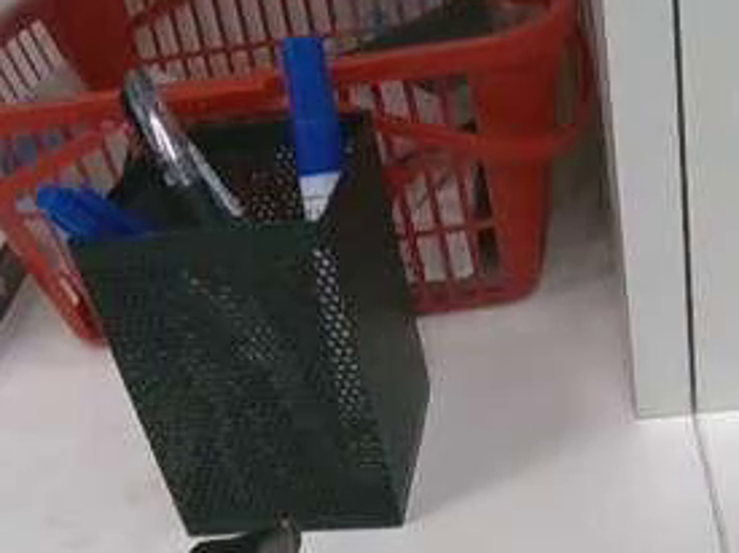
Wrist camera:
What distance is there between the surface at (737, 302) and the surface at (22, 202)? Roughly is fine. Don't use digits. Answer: Ten inches
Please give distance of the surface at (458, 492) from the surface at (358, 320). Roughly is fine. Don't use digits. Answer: Three inches
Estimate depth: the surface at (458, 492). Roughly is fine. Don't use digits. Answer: Thirteen inches
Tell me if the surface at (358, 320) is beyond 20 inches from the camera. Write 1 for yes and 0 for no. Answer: 0
